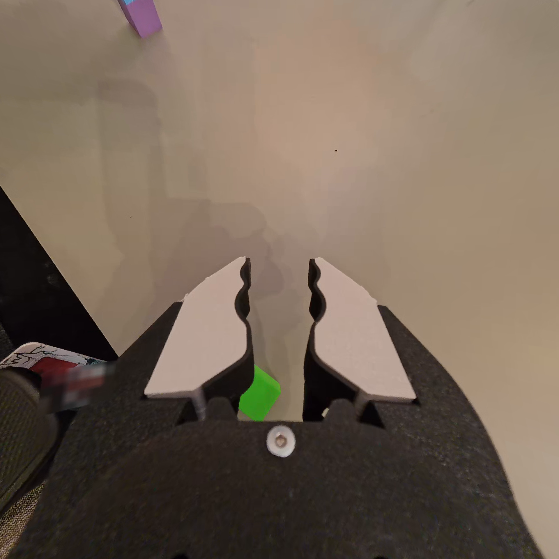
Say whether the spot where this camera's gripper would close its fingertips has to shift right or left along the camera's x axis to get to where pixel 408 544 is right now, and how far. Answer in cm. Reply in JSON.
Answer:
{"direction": "right", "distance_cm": 2.0}

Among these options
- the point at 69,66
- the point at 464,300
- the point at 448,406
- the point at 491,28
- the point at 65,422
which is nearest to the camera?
the point at 448,406

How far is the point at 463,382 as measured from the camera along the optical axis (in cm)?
19.3

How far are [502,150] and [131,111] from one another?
35.5 cm

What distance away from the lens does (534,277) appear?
20.8 centimetres

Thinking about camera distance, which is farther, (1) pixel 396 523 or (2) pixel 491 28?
(2) pixel 491 28

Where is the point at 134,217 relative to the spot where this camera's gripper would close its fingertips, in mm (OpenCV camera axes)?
(-128, -44, 63)

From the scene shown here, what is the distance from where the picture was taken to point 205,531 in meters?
0.038

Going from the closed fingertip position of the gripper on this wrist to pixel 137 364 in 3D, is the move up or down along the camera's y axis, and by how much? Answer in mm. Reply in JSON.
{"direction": "down", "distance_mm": 35}

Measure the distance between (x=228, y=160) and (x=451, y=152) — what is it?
21.1 cm

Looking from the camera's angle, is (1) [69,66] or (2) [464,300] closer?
(2) [464,300]

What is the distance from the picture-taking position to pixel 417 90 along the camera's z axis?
9.19 inches

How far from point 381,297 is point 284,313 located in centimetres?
8.5

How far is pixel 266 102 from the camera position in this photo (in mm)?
227

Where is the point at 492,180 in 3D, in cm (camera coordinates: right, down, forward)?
(20.1, -9.3, 22.1)

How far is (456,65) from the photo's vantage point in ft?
0.784

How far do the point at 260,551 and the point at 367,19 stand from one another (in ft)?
1.272

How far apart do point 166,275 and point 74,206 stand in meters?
0.103

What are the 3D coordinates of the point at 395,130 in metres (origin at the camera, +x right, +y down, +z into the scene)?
(0.112, -0.143, 0.226)

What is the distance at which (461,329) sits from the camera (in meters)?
0.200

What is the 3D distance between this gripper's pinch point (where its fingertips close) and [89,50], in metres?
0.295

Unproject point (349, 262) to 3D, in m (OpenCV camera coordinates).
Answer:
(0.061, -0.015, 0.206)

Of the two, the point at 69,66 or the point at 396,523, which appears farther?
the point at 69,66

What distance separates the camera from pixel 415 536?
38 mm

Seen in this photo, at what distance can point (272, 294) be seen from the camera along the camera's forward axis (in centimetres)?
20.0

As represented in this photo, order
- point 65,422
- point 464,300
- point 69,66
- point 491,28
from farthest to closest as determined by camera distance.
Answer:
point 491,28, point 69,66, point 464,300, point 65,422

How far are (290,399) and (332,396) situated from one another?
13.1cm
